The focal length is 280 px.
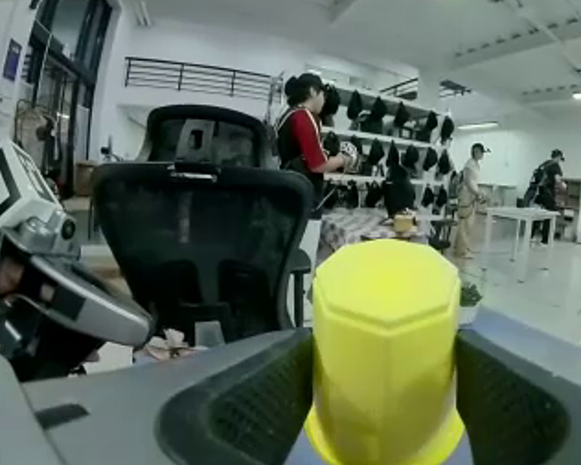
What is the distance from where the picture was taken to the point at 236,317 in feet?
2.650

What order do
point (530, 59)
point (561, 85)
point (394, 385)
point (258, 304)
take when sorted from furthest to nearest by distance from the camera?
point (561, 85), point (530, 59), point (258, 304), point (394, 385)

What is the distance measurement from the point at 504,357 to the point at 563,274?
3819mm

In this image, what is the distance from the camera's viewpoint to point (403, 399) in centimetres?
7.6

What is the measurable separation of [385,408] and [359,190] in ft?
9.062

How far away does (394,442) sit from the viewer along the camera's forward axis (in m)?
0.081

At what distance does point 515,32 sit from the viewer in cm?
197.9

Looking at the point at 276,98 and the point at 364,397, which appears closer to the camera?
the point at 364,397

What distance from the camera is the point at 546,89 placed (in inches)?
118.45

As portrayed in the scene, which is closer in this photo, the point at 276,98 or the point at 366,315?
the point at 366,315

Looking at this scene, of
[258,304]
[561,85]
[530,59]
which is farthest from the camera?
[561,85]

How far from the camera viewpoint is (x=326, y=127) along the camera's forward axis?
237.6 centimetres

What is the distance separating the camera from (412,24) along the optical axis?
252.3 centimetres

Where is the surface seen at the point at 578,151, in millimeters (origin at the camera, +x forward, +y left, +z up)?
(2944, -4831, 1332)

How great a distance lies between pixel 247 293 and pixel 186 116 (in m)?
0.477

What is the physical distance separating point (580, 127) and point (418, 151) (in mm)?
3599

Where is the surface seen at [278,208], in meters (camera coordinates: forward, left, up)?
(0.702, 0.031, 0.058)

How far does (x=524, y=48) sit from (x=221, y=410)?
3896mm

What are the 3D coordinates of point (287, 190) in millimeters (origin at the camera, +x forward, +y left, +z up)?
(667, 9, 99)

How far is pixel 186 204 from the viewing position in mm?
667

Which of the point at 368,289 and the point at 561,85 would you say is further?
the point at 561,85

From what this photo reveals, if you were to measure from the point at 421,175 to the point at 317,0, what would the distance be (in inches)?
92.23

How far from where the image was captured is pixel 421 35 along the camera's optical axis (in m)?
2.714
